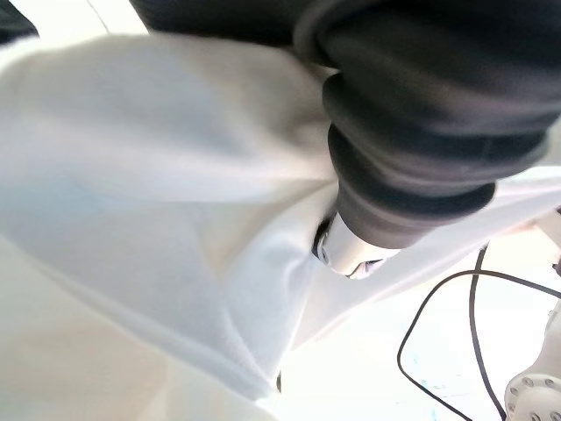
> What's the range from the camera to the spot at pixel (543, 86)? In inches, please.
approx. 1.4 inches
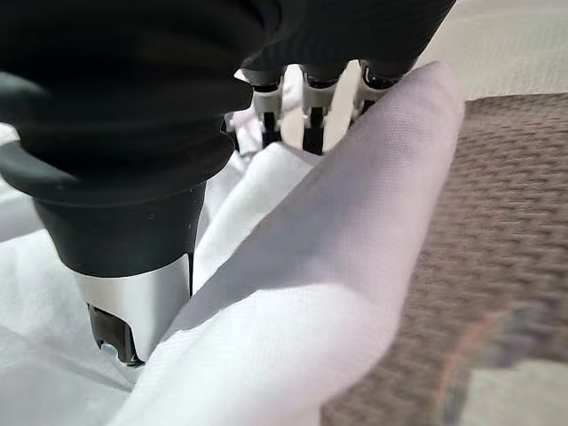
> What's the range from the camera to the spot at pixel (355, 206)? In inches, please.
approx. 3.0 inches
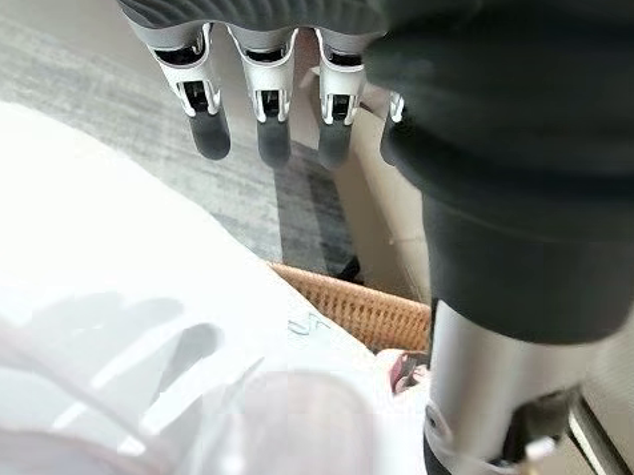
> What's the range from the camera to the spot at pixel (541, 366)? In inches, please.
approx. 2.6 inches
